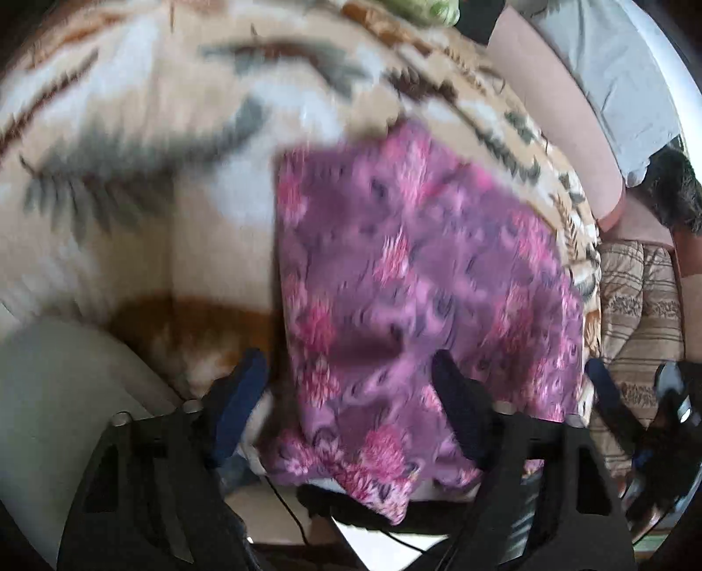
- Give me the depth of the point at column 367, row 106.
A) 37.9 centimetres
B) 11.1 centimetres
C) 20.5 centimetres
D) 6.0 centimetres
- C
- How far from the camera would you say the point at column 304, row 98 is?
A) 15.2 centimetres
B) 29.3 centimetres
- A
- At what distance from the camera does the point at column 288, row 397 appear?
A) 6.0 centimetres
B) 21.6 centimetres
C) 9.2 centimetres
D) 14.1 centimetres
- D
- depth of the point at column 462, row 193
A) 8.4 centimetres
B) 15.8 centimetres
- B
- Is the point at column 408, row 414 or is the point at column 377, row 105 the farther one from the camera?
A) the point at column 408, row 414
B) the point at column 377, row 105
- B
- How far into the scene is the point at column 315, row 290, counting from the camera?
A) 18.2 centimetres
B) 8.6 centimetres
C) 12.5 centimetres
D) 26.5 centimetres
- C
